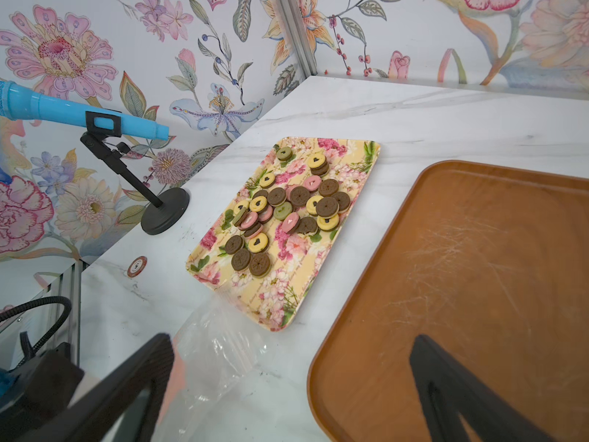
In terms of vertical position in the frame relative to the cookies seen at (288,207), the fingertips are further down.
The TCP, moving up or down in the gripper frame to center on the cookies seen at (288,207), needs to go 0.073 m down.
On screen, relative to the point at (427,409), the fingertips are higher.
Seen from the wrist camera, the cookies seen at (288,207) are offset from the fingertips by 0.008 m to the left.
